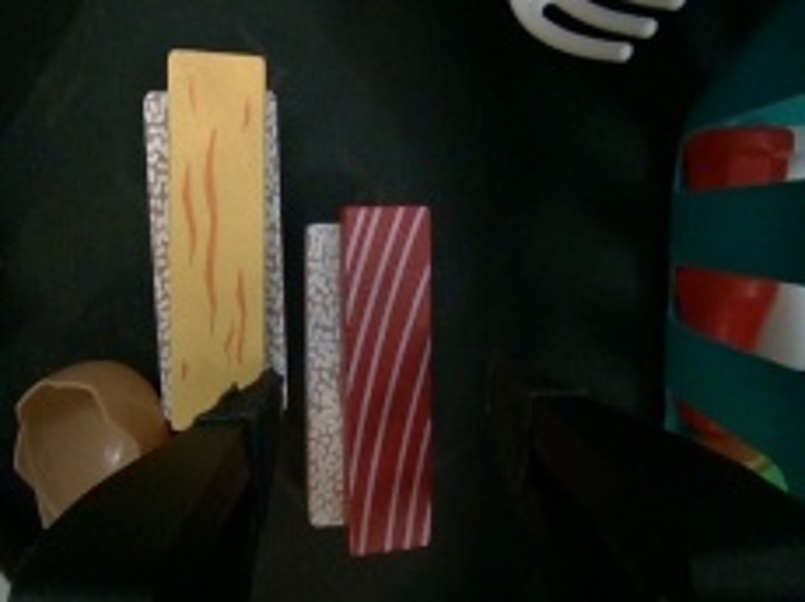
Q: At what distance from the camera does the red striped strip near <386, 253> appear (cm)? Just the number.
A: 15.4
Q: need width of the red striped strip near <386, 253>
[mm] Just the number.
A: 24
